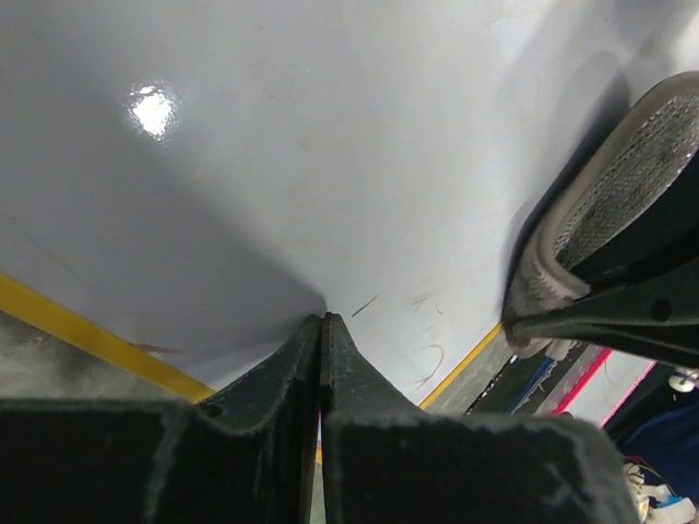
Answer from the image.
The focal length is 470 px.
Which one's nearer, the surface at column 237, row 242 or the surface at column 260, row 374?
(A) the surface at column 237, row 242
(B) the surface at column 260, row 374
B

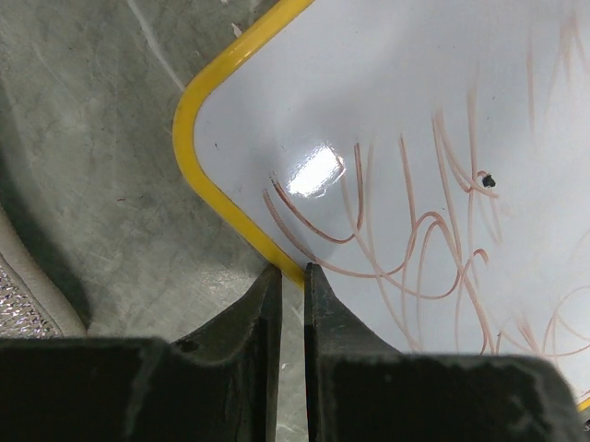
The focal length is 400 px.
Which one's nearer, the surface at column 384, row 84 or the surface at column 348, row 296?
(A) the surface at column 348, row 296
(B) the surface at column 384, row 84
B

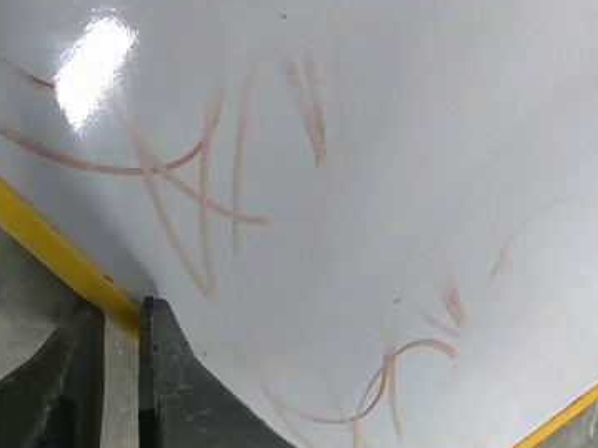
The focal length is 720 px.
Which one's nearer, the surface at column 127, row 180 or the surface at column 575, row 288?
(A) the surface at column 575, row 288
(B) the surface at column 127, row 180
B

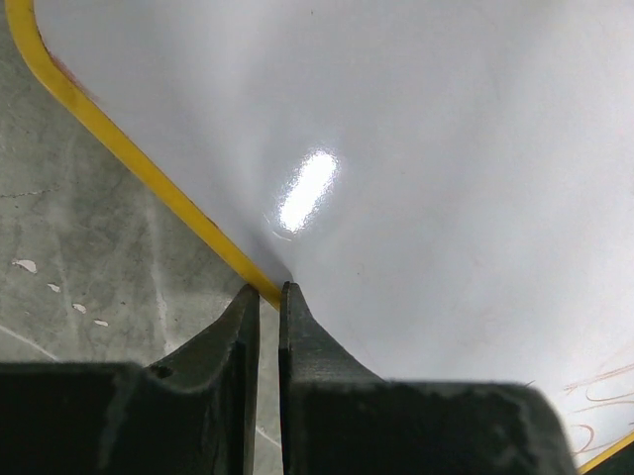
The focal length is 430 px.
Which one's nearer, the surface at column 318, row 226 or the surface at column 311, row 318?
(A) the surface at column 318, row 226
(B) the surface at column 311, row 318
B

